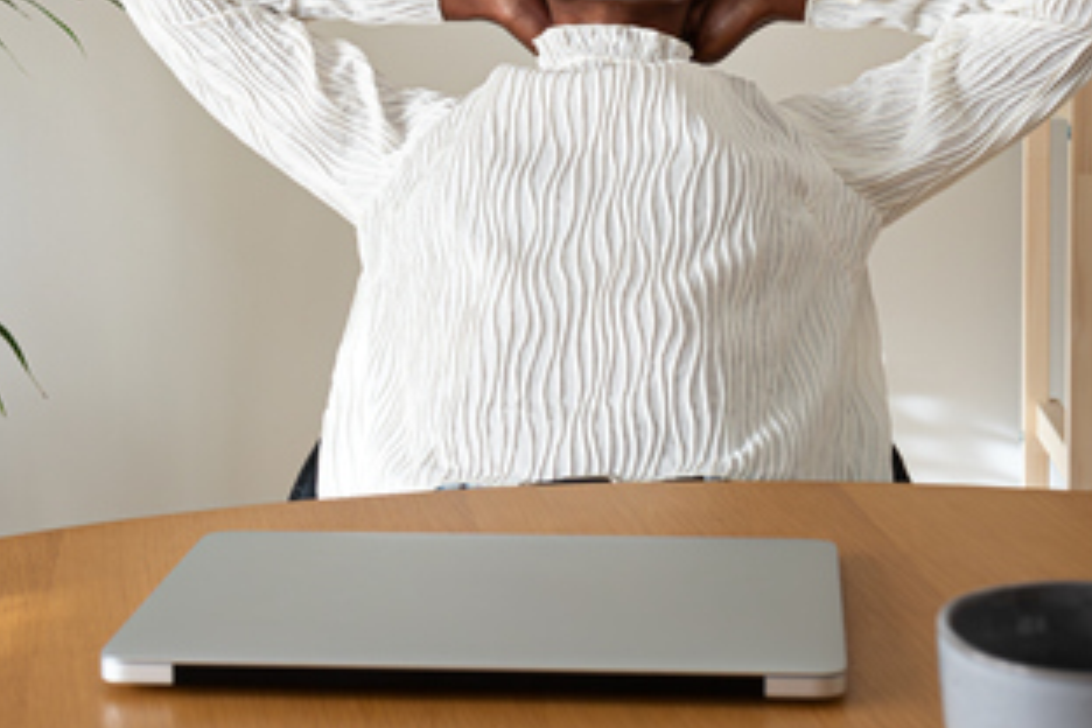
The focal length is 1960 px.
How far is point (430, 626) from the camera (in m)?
0.727
